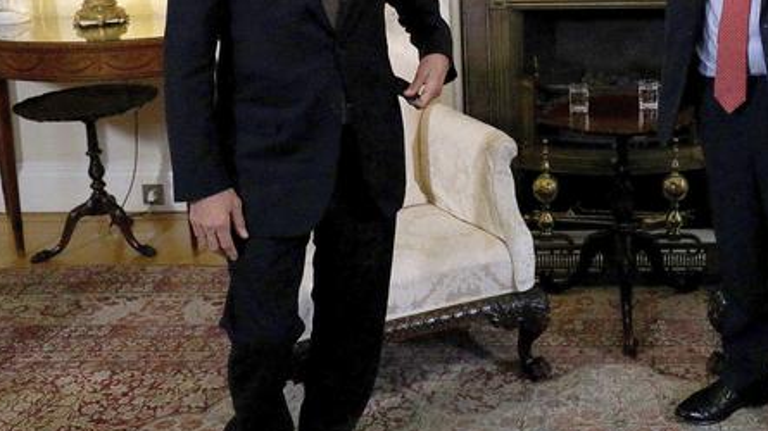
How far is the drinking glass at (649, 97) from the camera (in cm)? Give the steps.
Edge pixels: (647, 78), (647, 115)
True span: about 11.5 cm
Span in pixels = 115 - 78 = 37 px
Focal length: about 960 px
Distance from the camera = focal length * true span / span in pixels = 960 * 11.5 / 37 = 298.4 cm
